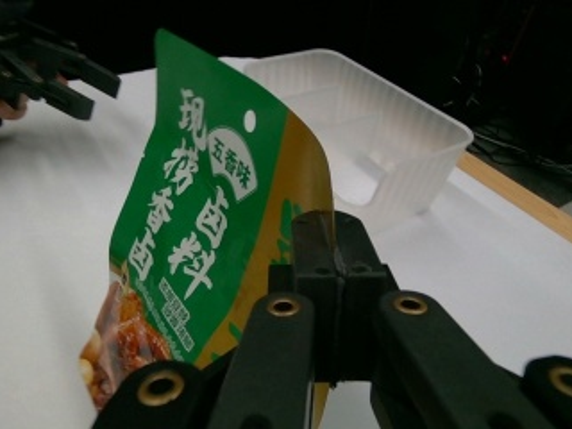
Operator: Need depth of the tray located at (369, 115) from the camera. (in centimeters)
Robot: 42.5
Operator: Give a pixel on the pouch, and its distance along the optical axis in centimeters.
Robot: (197, 233), 16.6 cm
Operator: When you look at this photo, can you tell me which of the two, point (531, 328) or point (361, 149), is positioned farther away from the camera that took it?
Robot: point (361, 149)
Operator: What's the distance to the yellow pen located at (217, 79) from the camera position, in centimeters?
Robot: yellow pen not found
